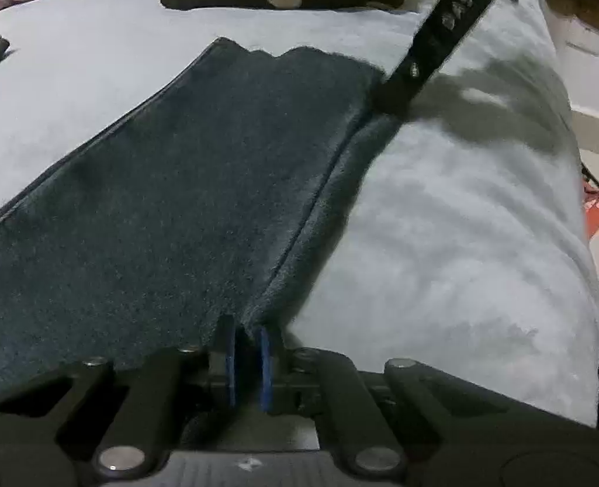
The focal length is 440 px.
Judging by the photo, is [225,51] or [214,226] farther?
[225,51]

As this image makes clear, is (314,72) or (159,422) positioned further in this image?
(314,72)

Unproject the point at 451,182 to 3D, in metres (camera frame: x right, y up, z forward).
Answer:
(0.079, 0.031, 0.215)

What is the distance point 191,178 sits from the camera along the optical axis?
204 millimetres

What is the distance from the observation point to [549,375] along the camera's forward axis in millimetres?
143

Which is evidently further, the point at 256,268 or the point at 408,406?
the point at 256,268

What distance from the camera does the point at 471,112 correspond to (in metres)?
0.252

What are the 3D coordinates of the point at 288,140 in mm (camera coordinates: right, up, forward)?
(-5, 51, 215)

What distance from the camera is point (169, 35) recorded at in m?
0.359

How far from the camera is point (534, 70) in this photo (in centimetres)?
29.1

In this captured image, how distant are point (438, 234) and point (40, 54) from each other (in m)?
0.423

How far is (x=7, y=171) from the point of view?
242 mm

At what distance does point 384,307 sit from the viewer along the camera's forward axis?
17.3 cm

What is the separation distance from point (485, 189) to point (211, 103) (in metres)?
0.159

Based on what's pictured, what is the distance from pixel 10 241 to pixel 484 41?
1.215ft

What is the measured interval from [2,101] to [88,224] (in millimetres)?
231

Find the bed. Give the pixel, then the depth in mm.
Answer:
[450,202], 206 mm

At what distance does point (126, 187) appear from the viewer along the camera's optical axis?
20.5 cm
